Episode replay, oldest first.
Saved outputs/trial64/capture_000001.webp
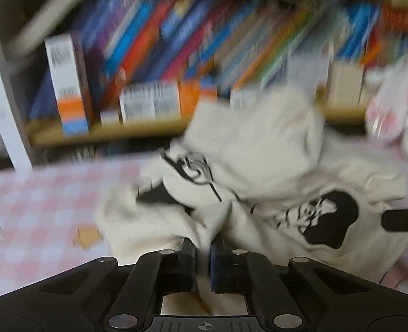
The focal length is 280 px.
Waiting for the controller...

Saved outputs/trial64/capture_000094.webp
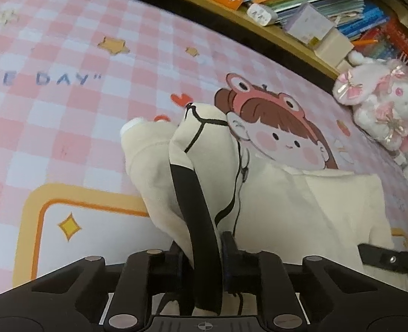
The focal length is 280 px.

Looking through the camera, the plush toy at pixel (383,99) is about 47 centimetres away.
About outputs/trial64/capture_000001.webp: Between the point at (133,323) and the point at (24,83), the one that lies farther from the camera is the point at (24,83).
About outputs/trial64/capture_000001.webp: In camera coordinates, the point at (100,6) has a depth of 37 centimetres.
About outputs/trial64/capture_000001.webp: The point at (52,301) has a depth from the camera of 6 centimetres.
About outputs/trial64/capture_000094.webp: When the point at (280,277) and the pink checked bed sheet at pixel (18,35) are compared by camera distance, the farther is the pink checked bed sheet at pixel (18,35).
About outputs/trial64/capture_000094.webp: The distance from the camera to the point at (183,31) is 37 centimetres.
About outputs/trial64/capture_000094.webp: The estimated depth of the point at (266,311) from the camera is 6 centimetres.
